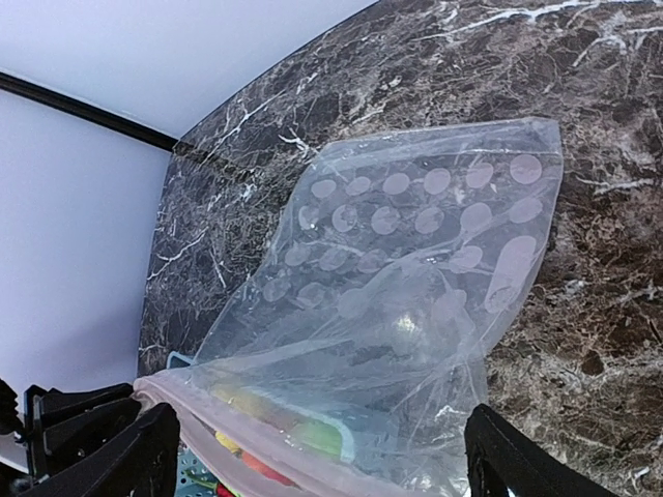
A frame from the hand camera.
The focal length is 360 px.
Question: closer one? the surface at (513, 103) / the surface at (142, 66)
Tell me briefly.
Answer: Should be the surface at (513, 103).

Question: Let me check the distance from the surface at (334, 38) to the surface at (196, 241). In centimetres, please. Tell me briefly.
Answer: Around 40.4 centimetres, point to point.

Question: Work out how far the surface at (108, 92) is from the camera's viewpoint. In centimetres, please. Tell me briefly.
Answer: Close to 66.3 centimetres.

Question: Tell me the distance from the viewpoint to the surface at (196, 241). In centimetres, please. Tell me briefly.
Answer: Looks like 59.6 centimetres.

